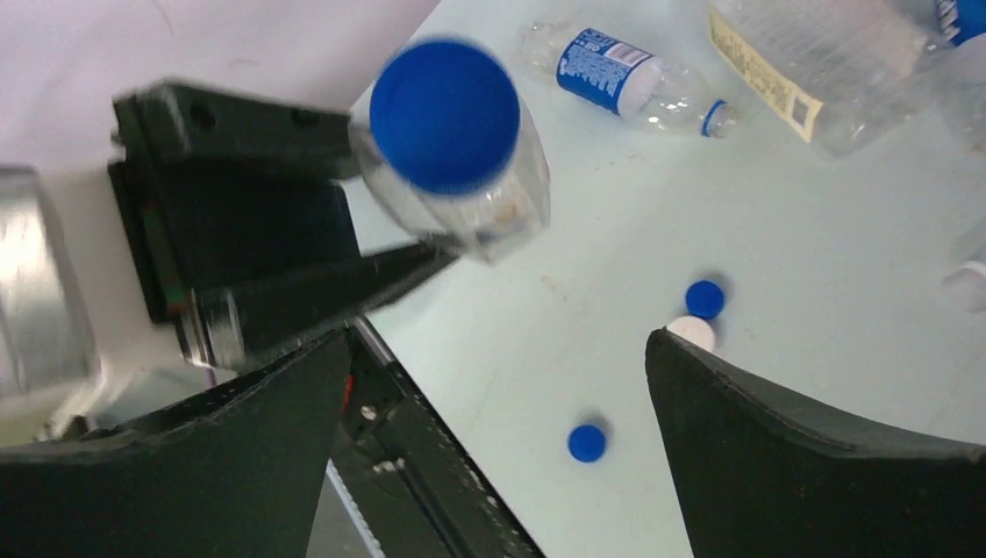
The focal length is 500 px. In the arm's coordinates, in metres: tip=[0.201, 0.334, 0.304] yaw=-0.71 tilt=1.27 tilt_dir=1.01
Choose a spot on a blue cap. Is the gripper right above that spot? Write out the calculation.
Blue cap: at (444, 115)
Going straight down, the gripper lands at: (657, 416)
Error right in the image ≈ 0.022 m, ignoring height (the point only appears left of the landing spot because of the viewpoint)
Error up in the image ≈ 0.027 m
Image right, in the arm's axes = (cos(yaw), sin(yaw)) = (cos(-0.71), sin(-0.71)) = (0.758, -0.652)
Image up, in the arm's axes = (-sin(yaw), cos(yaw)) = (0.652, 0.758)
Move = error right × image right + error up × image up = 0.022 × (0.758, -0.652) + 0.027 × (0.652, 0.758) = (0.034, 0.006) m
Target = tip + move = (0.201, 0.334) + (0.034, 0.006) = (0.235, 0.340) m
Length of the move = √(0.034² + 0.006²) = 0.035 m
Lined up (within 0.02 m)? 0.035 ≥ 0.02, so no
